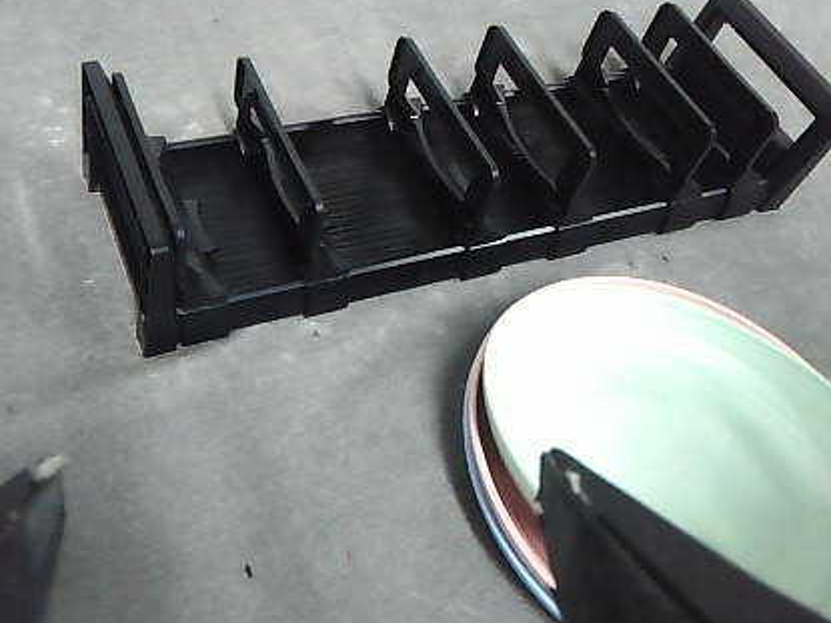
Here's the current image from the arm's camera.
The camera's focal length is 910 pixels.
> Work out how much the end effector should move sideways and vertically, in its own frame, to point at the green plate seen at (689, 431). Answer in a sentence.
Move 7.4 inches to the right and 6.4 inches down.
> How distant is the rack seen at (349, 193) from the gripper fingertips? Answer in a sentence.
The gap is 15.0 inches.
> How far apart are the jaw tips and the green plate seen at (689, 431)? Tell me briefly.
Estimated at 15.0 inches.
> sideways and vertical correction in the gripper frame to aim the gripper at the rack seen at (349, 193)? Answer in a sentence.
The in-plane displacement from the gripper axis to the rack seen at (349, 193) amounts to 0.9 inches to the right and 2.6 inches down.
